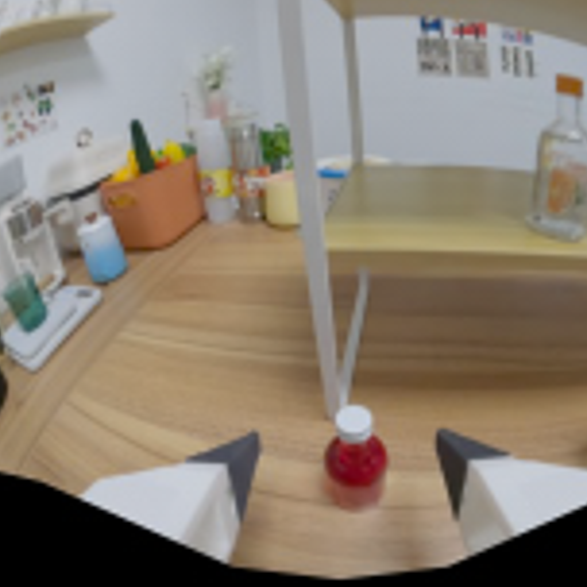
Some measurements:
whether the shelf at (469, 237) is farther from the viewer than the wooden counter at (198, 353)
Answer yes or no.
no

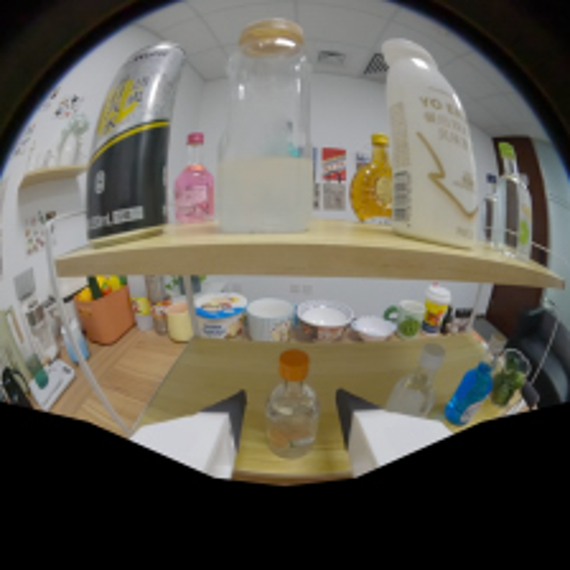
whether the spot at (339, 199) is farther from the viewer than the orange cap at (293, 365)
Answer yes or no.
yes

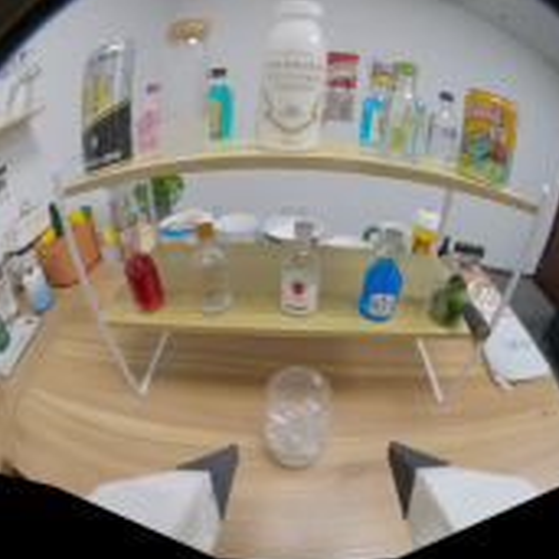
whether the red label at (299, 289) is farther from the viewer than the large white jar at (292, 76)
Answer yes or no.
yes

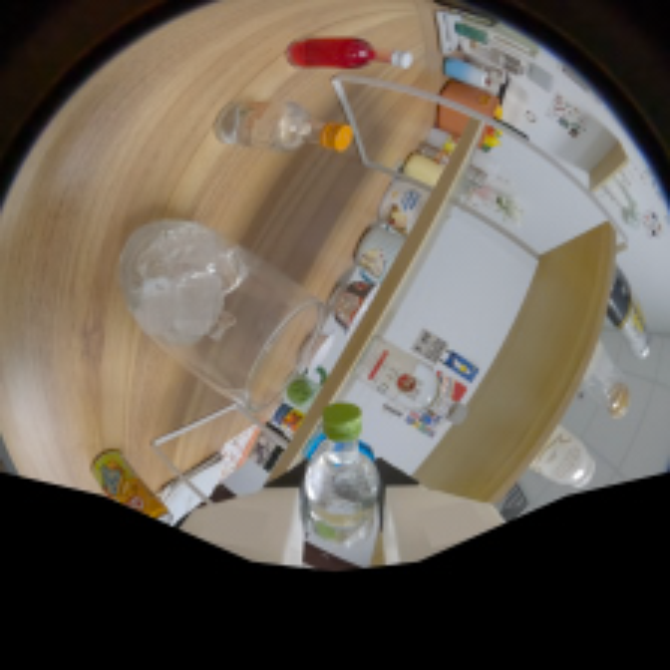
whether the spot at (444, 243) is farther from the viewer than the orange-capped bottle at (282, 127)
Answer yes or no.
yes

